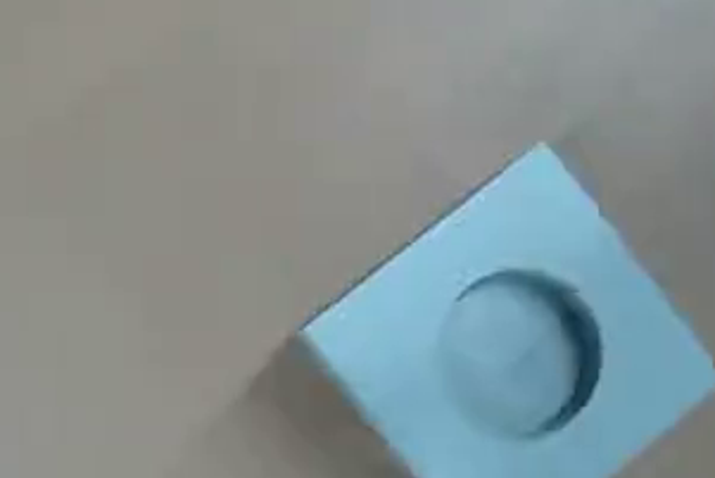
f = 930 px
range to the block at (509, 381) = 28.5 centimeters
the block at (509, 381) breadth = 9.3 centimeters
